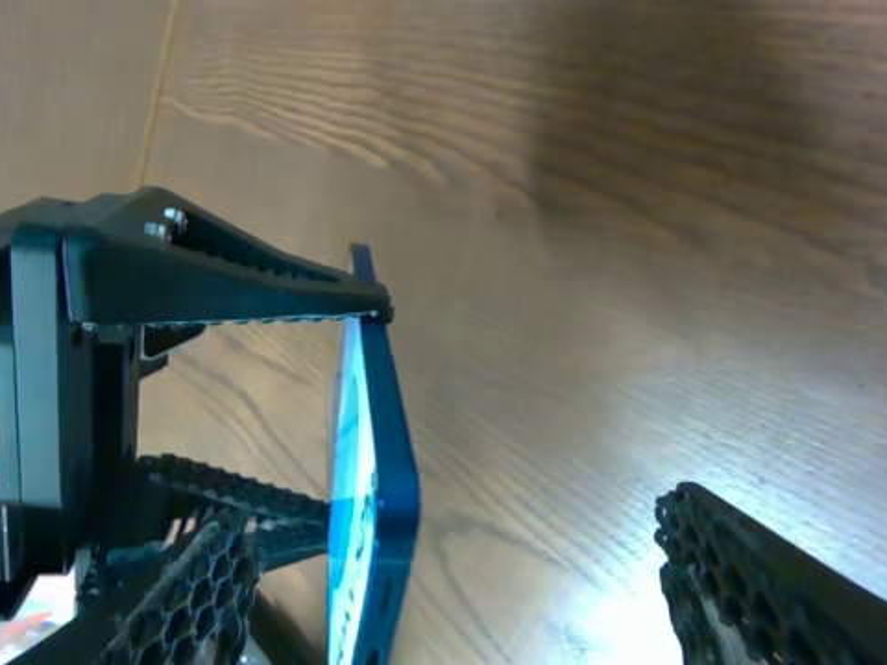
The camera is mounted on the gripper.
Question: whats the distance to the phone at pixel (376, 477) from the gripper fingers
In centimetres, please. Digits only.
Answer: 1.6

